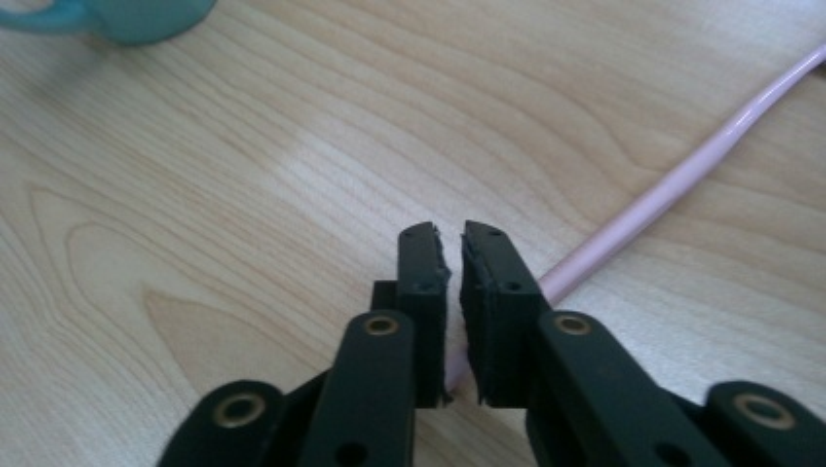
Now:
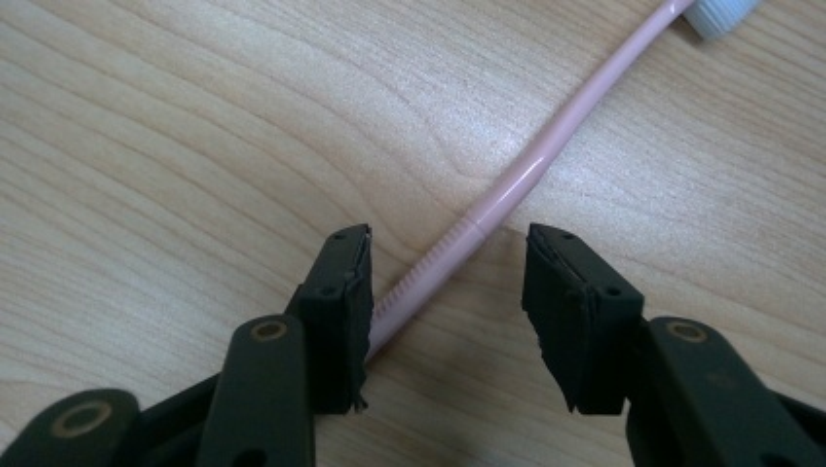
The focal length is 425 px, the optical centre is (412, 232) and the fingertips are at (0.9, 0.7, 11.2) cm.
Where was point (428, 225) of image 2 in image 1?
[607, 203]
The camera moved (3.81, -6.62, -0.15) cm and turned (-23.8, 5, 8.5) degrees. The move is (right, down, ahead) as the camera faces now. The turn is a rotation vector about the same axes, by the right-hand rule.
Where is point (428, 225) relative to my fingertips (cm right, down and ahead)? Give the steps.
In image 1: (607, 203)
Lens distortion: small
Without the rotation = (607, 203) rotated by (23.8, -5, -8.5) degrees = (566, -16)
Parallax in y = -16 − 225 = -241 px
Pixels from centre = -16 − 232 = -248 px
Depth = (focal length × move down − pixels from centre × move ahead) / parallax = (425 × (-6.62) − (-248) × (-0.15)) / (-241) = (-2813.5 − 37.2) / (-241) = -2850.7 / (-241) = 11.8 cm
Right of the camera = (x − centre x) × depth / focal length = (428 − 412) × 11.8 / 425 = 0.4 cm
Down from the camera = (y − centre y) × depth / focal length = (225 − 232) × 11.8 / 425 = -0.2 cm
Offset = (right, down, depth) − fingertips = (0.4, -0.2, 11.8) − (0.9, 0.7, 11.2) = (-0.5, -0.9, 0.6) cm
Would the fingertips close on that exact spot? maybe
